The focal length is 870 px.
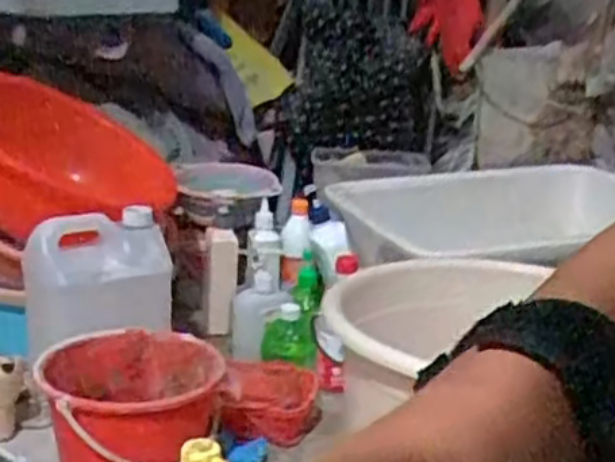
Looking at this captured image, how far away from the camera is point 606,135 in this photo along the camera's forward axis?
1722 millimetres

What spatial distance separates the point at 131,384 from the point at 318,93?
34.03 inches

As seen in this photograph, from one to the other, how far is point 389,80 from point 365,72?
0.056 meters

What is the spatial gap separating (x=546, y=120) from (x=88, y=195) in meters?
0.887

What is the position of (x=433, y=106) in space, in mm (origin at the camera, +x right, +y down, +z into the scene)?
(264, -262, 1841)

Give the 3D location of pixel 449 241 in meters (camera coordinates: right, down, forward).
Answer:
(0.249, 0.018, 1.531)

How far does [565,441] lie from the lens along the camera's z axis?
24.7 cm

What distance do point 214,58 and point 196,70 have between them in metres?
0.103

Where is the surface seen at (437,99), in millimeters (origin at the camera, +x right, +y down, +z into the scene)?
(270, -274, 1829)

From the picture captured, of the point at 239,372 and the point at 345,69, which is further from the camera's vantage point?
the point at 345,69

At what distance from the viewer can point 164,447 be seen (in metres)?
0.899

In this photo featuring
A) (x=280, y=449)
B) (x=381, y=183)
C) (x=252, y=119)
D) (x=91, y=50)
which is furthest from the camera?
(x=252, y=119)

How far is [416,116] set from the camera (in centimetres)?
181.9

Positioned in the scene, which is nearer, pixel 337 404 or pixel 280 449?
pixel 280 449

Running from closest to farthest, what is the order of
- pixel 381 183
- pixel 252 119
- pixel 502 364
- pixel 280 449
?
pixel 502 364
pixel 280 449
pixel 381 183
pixel 252 119

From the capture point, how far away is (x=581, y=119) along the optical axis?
171.8 centimetres

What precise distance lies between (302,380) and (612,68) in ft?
3.021

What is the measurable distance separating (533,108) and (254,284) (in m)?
0.732

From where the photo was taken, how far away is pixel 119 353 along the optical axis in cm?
102.7

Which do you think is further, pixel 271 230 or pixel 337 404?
pixel 271 230

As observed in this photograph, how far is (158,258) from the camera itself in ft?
3.717

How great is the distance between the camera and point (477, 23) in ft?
5.948

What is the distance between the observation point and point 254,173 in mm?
1524
